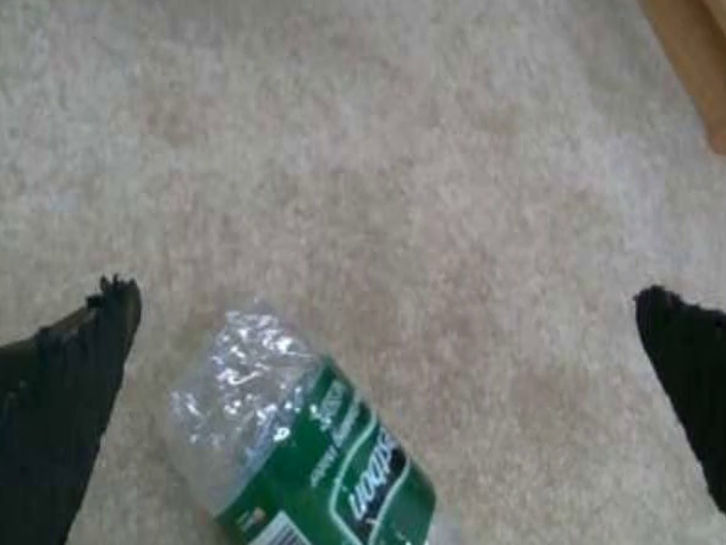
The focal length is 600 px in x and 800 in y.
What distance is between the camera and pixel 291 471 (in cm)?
18.4

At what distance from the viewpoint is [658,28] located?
70.7cm

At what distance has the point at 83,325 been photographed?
9.7 centimetres

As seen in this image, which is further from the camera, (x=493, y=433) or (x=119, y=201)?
(x=493, y=433)

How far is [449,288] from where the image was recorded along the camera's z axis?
0.346m

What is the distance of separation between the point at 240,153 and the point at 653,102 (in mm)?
483

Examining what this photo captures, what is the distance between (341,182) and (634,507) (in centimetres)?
22.1

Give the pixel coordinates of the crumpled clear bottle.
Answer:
(330, 510)

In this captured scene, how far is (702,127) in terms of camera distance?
2.164ft

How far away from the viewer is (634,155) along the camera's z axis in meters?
0.546

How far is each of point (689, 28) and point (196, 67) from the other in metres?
0.591

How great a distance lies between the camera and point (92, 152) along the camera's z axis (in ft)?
0.860

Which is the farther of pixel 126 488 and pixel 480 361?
pixel 480 361

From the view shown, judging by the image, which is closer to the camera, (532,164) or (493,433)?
(493,433)

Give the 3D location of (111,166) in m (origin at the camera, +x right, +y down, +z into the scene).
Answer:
(-0.113, -0.035, 0.265)

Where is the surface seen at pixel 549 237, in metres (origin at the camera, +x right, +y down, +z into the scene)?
(0.130, -0.018, 0.422)

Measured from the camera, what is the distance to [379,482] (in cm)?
19.5

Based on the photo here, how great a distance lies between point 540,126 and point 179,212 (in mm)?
314
